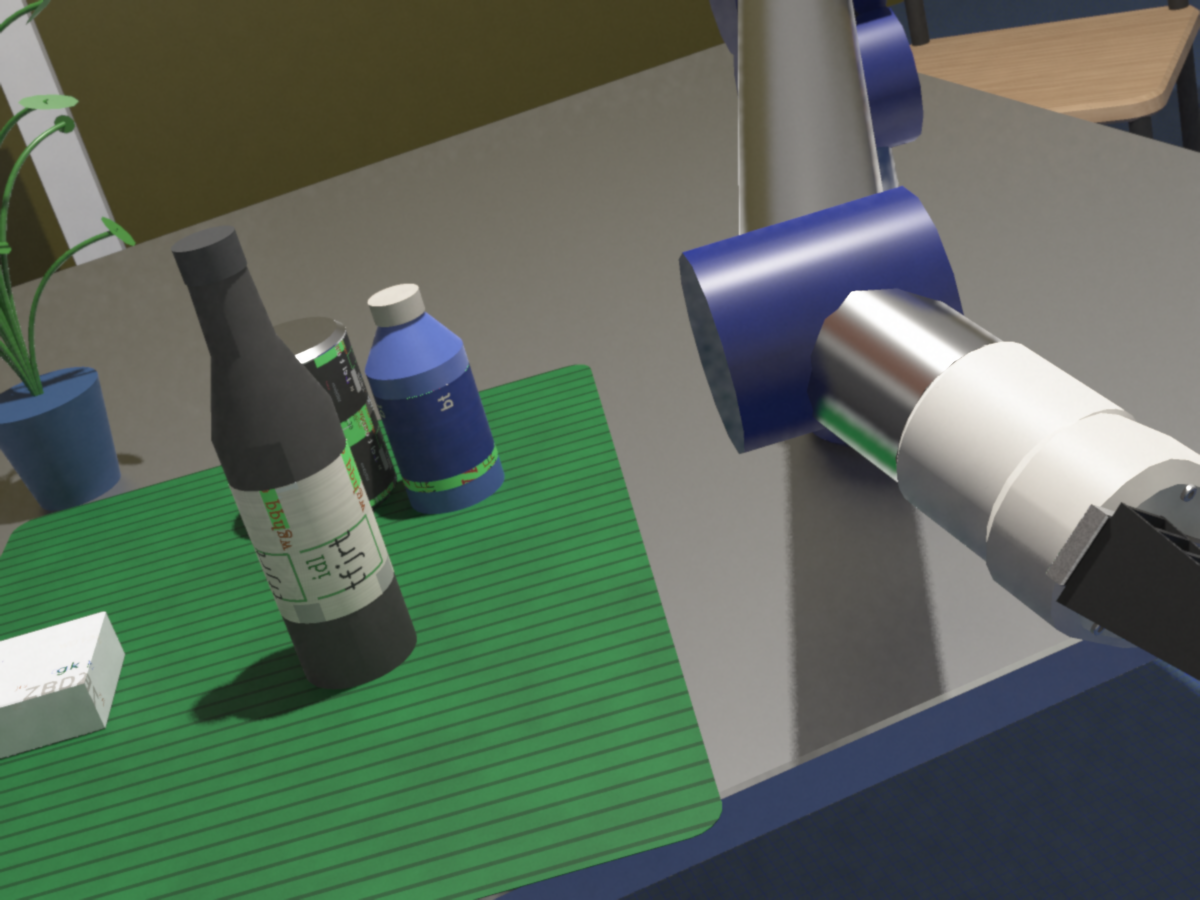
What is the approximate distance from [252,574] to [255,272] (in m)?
0.61

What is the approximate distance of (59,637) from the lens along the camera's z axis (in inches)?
34.80

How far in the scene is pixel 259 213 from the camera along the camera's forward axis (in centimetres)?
169.1

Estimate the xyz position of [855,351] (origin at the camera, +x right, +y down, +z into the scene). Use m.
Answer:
(0.080, -0.031, 0.519)

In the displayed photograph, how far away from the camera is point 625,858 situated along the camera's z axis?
669mm

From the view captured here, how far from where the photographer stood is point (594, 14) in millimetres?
4470

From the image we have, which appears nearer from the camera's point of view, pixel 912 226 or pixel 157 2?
pixel 912 226

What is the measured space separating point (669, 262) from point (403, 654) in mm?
510

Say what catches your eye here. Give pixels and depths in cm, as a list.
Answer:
- bottle (294,479): 77.1 cm

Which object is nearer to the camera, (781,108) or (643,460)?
(781,108)

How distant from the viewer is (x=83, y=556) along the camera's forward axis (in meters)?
1.04

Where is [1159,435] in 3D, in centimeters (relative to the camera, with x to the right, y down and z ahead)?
(16.0, -0.4, 47.3)

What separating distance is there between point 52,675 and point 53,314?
0.78m

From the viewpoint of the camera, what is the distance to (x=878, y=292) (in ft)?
1.74

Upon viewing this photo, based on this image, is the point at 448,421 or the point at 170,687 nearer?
the point at 170,687

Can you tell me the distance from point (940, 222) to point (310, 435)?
0.58m

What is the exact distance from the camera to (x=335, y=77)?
4297mm

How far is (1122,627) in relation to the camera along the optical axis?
0.41 m
